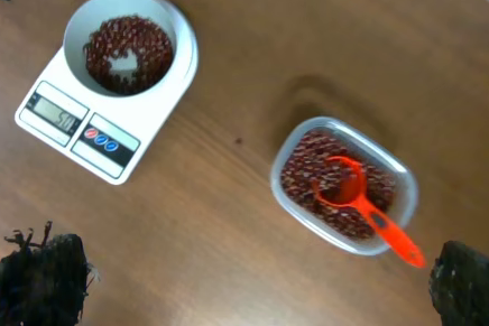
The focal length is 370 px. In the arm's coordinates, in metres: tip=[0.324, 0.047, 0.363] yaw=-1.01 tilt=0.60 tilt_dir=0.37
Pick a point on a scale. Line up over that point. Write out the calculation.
Scale: at (97, 124)
Where the gripper would land: (228, 196)
Gap right in the image ≈ -0.161 m
Gap up in the image ≈ 0.084 m
Image right, in the arm's axes = (cos(yaw), sin(yaw)) = (cos(-1.01), sin(-1.01)) = (0.532, -0.847)
Image up, in the arm's axes = (-sin(yaw), cos(yaw)) = (0.847, 0.532)
Move = gap right × image right + gap up × image up = -0.161 × (0.532, -0.847) + 0.084 × (0.847, 0.532) = (-0.015, 0.181) m
Goal = tip + move = (0.324, 0.047) + (-0.015, 0.181) = (0.309, 0.228) m
Distance to move = √((-0.015)² + 0.181²) = 0.182 m
Already lined up (within 0.02 m)? 0.182 ≥ 0.02, so no
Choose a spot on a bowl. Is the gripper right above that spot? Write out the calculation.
Bowl: at (371, 247)
Where the gripper would land: (228, 196)
Gap right in the image ≈ 0.157 m
Gap up in the image ≈ -0.051 m
Image right, in the arm's axes = (cos(yaw), sin(yaw)) = (cos(-1.01), sin(-1.01)) = (0.532, -0.847)
Image up, in the arm's axes = (-sin(yaw), cos(yaw)) = (0.847, 0.532)
Move = gap right × image right + gap up × image up = 0.157 × (0.532, -0.847) + (-0.051) × (0.847, 0.532) = (0.040, -0.160) m
Goal = tip + move = (0.324, 0.047) + (0.040, -0.160) = (0.364, -0.113) m
Distance to move = √(0.040² + (-0.160)²) = 0.165 m
Lined up (within 0.02 m)? 0.165 ≥ 0.02, so no
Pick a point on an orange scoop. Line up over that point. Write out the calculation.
Orange scoop: at (351, 197)
Where the gripper would land: (228, 196)
Gap right in the image ≈ 0.141 m
Gap up in the image ≈ 0.001 m
Image right, in the arm's axes = (cos(yaw), sin(yaw)) = (cos(-1.01), sin(-1.01)) = (0.532, -0.847)
Image up, in the arm's axes = (-sin(yaw), cos(yaw)) = (0.847, 0.532)
Move = gap right × image right + gap up × image up = 0.141 × (0.532, -0.847) + 0.001 × (0.847, 0.532) = (0.076, -0.119) m
Goal = tip + move = (0.324, 0.047) + (0.076, -0.119) = (0.400, -0.072) m
Distance to move = √(0.076² + (-0.119)²) = 0.141 m
Already lined up (within 0.02 m)? 0.141 ≥ 0.02, so no
